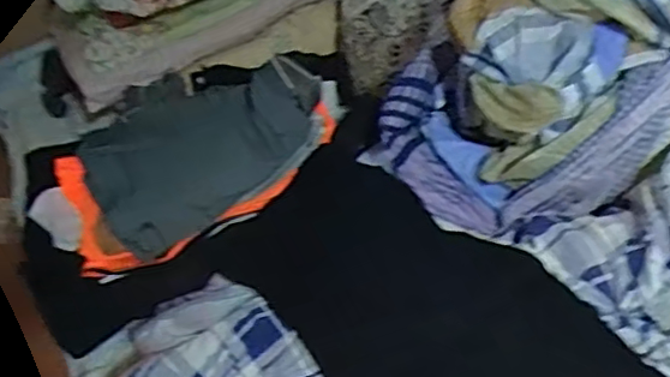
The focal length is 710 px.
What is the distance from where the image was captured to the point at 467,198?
0.905 m

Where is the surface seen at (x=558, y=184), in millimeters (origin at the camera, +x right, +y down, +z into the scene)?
(268, -5, 855)

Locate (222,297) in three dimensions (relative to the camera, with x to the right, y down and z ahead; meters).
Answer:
(-0.132, 0.128, 0.842)

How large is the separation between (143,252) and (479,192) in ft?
1.574

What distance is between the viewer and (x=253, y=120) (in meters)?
1.067

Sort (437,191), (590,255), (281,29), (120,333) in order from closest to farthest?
(590,255), (437,191), (120,333), (281,29)

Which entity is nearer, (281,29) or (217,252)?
(217,252)

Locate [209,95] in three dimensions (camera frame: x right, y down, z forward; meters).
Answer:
(-0.216, -0.160, 1.229)

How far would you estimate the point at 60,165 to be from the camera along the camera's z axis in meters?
1.131

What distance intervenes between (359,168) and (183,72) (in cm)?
41.6

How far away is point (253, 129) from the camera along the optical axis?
1048 mm

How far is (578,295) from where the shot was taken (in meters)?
0.757

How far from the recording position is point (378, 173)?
967 millimetres

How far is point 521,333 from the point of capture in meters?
0.709

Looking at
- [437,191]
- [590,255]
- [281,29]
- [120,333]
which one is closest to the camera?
[590,255]

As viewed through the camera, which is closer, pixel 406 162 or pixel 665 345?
pixel 665 345

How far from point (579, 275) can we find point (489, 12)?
1.039 feet

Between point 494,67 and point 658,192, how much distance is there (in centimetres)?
22.9

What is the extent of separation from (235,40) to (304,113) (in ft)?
1.031

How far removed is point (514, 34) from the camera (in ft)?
2.652

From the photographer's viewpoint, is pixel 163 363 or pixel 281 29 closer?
pixel 163 363

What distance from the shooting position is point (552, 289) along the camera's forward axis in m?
0.753

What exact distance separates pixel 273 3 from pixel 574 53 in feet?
1.989
